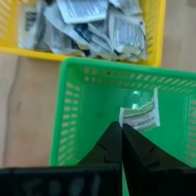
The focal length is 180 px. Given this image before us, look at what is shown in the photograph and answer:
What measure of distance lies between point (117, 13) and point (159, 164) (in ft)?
0.484

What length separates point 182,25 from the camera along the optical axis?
0.696 ft

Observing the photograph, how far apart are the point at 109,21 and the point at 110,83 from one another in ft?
0.200

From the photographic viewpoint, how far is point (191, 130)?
0.630ft

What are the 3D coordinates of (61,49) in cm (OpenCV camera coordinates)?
(-3.3, -4.4, 16.2)

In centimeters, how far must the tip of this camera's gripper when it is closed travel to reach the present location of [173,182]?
6.8

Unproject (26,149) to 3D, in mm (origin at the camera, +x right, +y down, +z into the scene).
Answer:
(-78, 57, 196)

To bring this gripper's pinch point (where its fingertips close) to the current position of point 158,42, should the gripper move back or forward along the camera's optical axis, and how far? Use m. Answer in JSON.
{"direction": "forward", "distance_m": 0.041}

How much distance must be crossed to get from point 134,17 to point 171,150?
15.0cm

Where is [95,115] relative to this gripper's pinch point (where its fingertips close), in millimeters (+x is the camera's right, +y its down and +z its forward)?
(-18, -1, 89)

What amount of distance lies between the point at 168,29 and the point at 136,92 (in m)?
0.088

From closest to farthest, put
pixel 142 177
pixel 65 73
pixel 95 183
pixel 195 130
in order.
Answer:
pixel 95 183 < pixel 142 177 < pixel 65 73 < pixel 195 130

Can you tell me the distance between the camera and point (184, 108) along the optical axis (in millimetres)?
201

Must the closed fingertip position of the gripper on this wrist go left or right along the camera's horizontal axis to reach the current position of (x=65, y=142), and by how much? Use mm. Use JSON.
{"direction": "left", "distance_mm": 45}

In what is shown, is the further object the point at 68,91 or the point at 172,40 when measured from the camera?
the point at 172,40

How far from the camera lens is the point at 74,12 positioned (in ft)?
0.493

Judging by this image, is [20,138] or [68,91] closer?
[68,91]

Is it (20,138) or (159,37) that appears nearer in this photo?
(159,37)

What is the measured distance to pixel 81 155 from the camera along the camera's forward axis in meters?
0.194

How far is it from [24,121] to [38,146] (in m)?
0.032

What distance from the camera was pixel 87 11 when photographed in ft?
0.500

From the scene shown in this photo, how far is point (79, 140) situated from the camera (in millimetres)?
195

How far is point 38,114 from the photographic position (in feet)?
0.655

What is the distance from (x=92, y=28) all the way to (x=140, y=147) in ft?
0.381

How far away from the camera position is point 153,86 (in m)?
0.184

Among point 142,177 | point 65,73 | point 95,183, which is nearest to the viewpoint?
point 95,183

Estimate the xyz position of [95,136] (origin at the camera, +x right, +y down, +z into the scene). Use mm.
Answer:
(-3, 43, 197)
